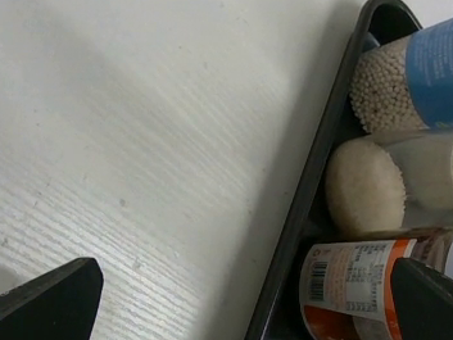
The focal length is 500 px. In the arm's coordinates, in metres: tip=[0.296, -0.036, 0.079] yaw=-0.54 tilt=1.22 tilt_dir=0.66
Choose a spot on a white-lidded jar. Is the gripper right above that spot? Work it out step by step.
White-lidded jar: pixel (344, 286)
Where the gripper would land: (128, 278)
Offset right in the image ≈ 0.090 m
Offset up in the image ≈ -0.002 m
Image right, in the arm's axes = (cos(yaw), sin(yaw)) = (cos(-0.54), sin(-0.54)) = (0.858, -0.514)
Image up, in the arm's axes = (-sin(yaw), cos(yaw)) = (0.514, 0.858)
Move = offset right × image right + offset up × image up = 0.090 × (0.858, -0.514) + (-0.002) × (0.514, 0.858) = (0.076, -0.048) m
Target = tip + move = (0.296, -0.036) + (0.076, -0.048) = (0.372, -0.084) m
Distance to move = √(0.076² + (-0.048)²) = 0.090 m
Lined up (within 0.02 m)? 0.090 ≥ 0.02, so no
